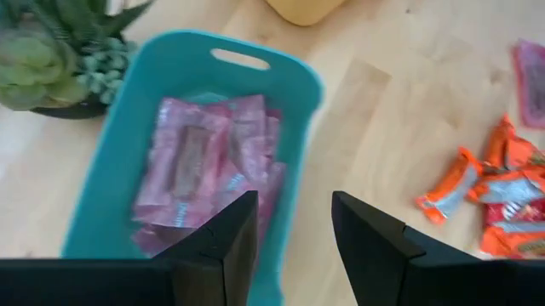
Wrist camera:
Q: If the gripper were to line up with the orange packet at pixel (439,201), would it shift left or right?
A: I'm going with right.
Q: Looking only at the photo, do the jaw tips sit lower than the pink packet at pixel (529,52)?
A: Yes.
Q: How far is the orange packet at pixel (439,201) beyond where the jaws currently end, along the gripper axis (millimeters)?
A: About 143mm along the axis.
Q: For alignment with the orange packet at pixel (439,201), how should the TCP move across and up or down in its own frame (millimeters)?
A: Move the gripper 152mm to the right and 79mm down.
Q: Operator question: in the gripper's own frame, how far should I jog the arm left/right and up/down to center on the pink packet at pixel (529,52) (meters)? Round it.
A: The alignment correction needed for the pink packet at pixel (529,52) in the gripper frame is 0.30m to the right and 0.06m up.
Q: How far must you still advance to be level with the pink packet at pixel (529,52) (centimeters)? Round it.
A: Around 27cm to go.
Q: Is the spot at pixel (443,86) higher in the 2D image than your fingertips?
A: Yes.
